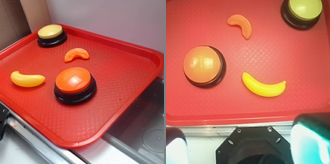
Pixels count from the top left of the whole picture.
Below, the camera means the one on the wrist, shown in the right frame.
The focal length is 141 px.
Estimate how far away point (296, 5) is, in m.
0.283
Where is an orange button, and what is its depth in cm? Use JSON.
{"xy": [203, 65], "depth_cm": 26.5}
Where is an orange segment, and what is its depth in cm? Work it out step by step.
Pixel: (241, 24)
Opposite edges: (231, 16), (251, 33)
Size in pixels = √((251 - 231)² + (33 - 16)²) = 26 px
True size ≈ 5.9 cm
Distance = focal length × true size / size in pixels = 141 × 5.9 / 26 = 32.0 cm
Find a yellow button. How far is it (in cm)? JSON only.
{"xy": [303, 6], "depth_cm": 28.2}
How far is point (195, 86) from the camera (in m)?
0.296
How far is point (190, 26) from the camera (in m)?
0.305
